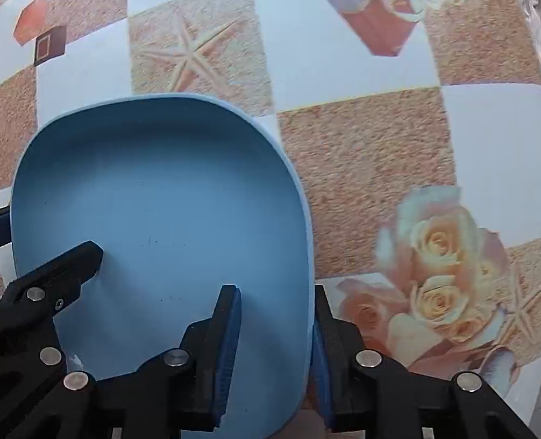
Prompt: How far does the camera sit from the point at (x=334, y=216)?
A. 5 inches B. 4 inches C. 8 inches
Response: A

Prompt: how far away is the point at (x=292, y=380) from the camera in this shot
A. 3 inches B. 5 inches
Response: B

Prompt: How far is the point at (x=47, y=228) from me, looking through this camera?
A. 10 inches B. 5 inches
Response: B

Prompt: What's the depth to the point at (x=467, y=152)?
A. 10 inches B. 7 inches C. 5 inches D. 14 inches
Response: C

